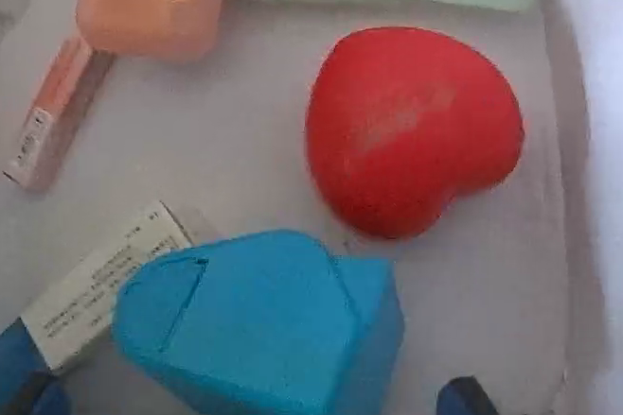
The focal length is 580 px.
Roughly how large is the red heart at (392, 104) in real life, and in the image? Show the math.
True span ≈ 6.2 cm
Edges: (348, 35), (454, 201)
Apparent span = √((454 - 348)² + (201 - 35)²) = 197 px
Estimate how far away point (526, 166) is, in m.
0.189
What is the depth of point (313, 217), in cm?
20.7
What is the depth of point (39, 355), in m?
0.229
